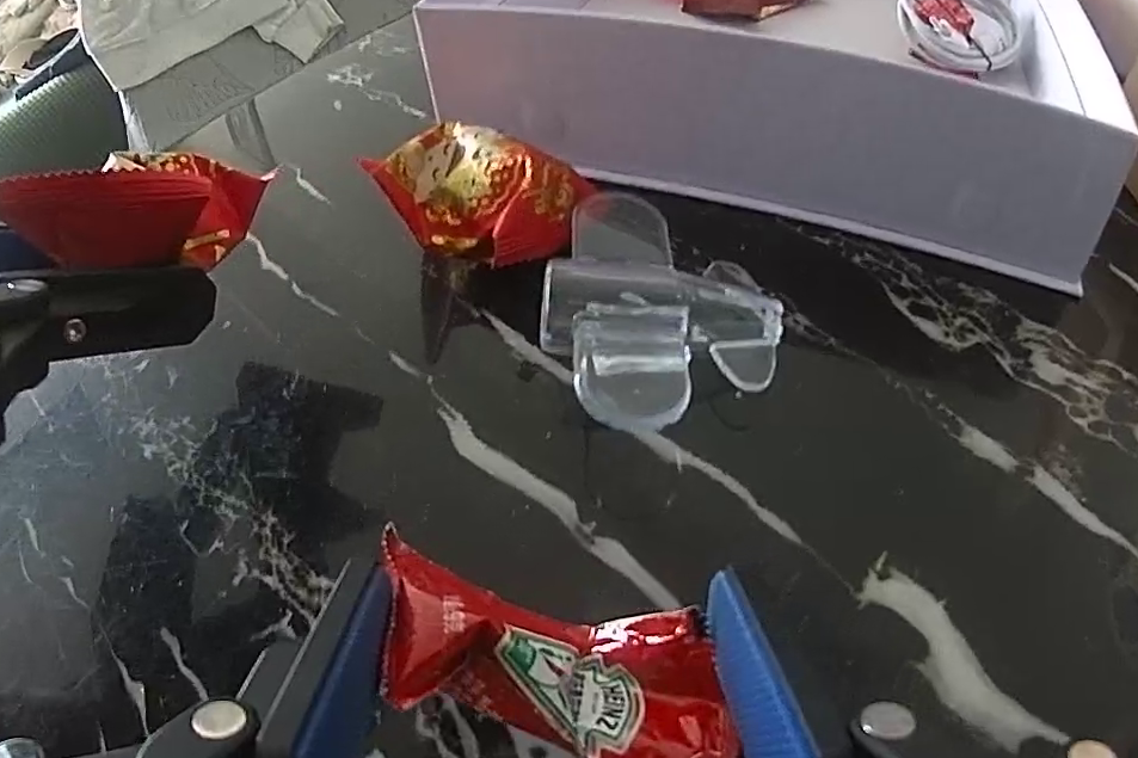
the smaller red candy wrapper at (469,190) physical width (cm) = 3.8
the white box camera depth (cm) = 19.4
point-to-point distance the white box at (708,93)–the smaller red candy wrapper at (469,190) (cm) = 7.3
